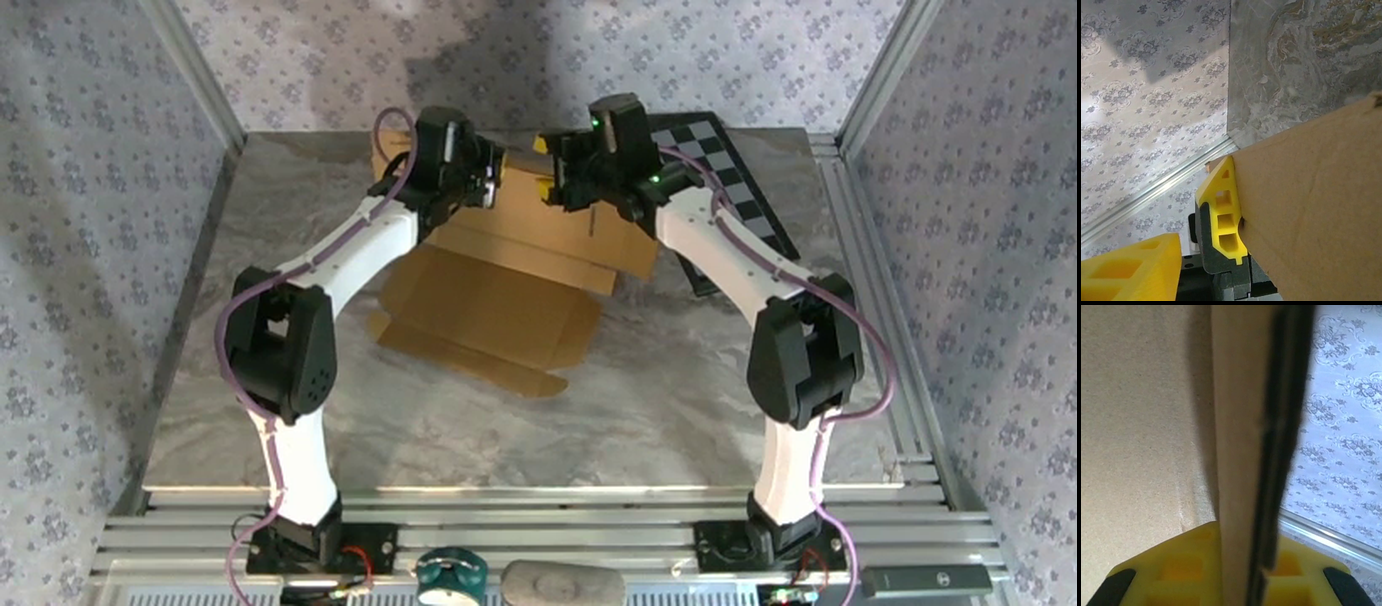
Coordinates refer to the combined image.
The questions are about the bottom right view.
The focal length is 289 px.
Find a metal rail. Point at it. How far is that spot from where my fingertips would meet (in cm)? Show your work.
Where the fingertips would meet: at (1226, 538), depth ~ 9.3 cm
Metal rail: at (1366, 551), depth ~ 66.9 cm
Ahead = object depth - fingertip depth = 66.9 - 9.3 = 57.6 cm
Right of the fingertips ~ 33.5 cm
Down from the fingertips ~ 24.9 cm
Straight-line distance = sqrt(ahead**2 + right**2 + down**2) = sqrt(57.6**2 + 33.5**2 + 24.9**2) = 71.1 cm
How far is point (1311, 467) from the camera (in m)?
0.54
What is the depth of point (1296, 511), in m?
0.73
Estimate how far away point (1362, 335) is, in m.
0.29
